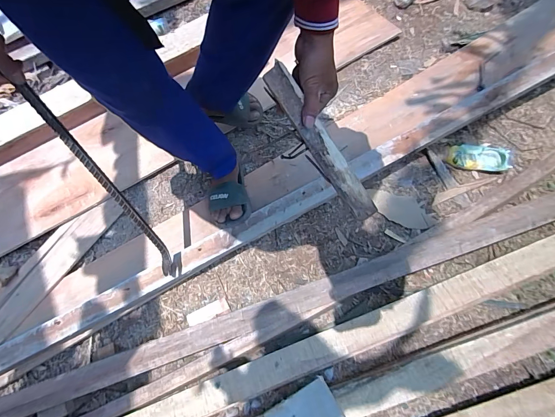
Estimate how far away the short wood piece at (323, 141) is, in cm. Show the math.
Edge pixels: (271, 68), (367, 217)
Real size ~ 28.2 cm
Size in pixels = sqrt((367 - 271)**2 + (217 - 68)**2) = 177 px
Focal length ~ 320 px
Depth = focal length * real size / size in pixels = 320 * 28.2 / 177 = 51.0 cm
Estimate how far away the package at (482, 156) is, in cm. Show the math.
Edge pixels: (445, 154), (511, 161)
Real size ~ 18.8 cm
Size in pixels = sqrt((511 - 445)**2 + (161 - 154)**2) = 66 px
Depth = focal length * real size / size in pixels = 320 * 18.8 / 66 = 91.2 cm
